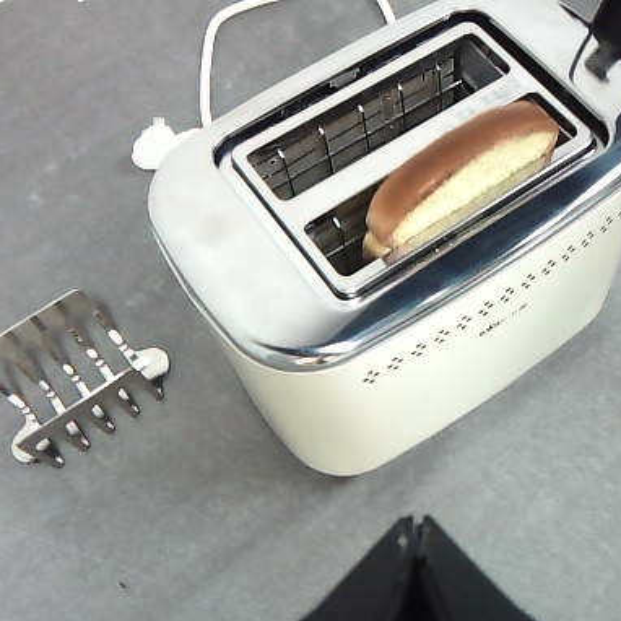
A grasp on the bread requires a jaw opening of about 36 millimetres.
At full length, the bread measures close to 101 millimetres.
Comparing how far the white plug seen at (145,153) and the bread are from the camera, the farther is the white plug.
